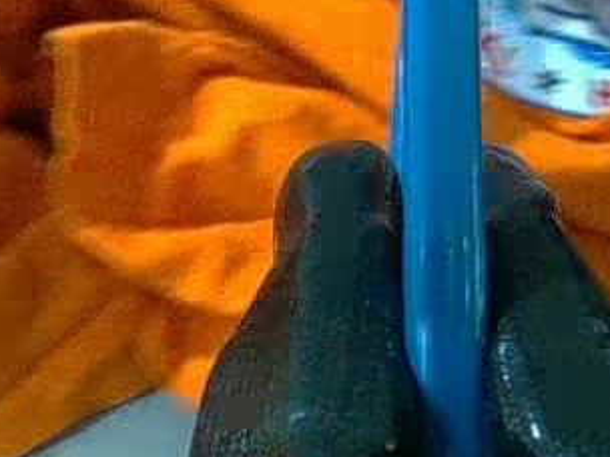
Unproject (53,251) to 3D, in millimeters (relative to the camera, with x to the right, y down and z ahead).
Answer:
(-47, 4, 161)

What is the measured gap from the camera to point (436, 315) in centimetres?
6.7

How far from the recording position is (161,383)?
0.165m

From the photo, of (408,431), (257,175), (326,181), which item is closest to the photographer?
(408,431)

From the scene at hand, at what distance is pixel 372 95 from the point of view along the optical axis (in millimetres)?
156

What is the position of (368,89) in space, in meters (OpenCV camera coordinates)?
(0.012, -0.027, 0.157)

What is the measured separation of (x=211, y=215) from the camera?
154mm

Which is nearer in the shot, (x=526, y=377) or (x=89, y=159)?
(x=526, y=377)

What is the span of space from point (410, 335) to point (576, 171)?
85 mm

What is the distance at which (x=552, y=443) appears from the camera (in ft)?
0.191

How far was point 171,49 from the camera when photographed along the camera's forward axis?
0.163 meters

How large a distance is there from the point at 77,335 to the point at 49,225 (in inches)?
0.85

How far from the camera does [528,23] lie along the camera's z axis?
16.7 centimetres

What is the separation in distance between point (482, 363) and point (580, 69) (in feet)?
0.362

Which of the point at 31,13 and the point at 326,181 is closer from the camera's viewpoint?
the point at 326,181

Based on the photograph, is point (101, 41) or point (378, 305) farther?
point (101, 41)

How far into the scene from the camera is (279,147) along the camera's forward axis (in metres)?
0.152

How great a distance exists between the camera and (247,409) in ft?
0.205

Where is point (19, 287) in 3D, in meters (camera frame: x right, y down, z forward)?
(-0.053, 0.011, 0.159)

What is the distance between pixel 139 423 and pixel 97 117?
0.058m

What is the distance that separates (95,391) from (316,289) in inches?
4.13

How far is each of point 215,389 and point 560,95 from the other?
0.112 m

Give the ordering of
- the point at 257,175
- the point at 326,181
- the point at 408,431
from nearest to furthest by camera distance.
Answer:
the point at 408,431 < the point at 326,181 < the point at 257,175
